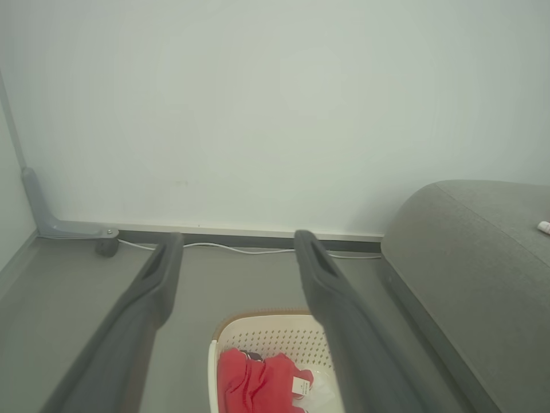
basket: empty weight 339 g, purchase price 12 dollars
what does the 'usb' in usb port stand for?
universal serial bus
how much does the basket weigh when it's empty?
339 g
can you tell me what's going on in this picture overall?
it's a plain corner of a room with a pale wall and a grey floor, seen between two dark gripper fingers. a light-coloured basket with some red fabric in it sits on the floor, with a grey upholstered piece of furniture to the right. a thin white cable runs along the bottom of the wall.
What is the depth value of the surface at (x=503, y=320)? Use a full sentence.
Seen from the camera, the surface at (x=503, y=320) lies at a depth of 48.1 centimetres.
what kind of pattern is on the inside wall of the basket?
rows of small holes
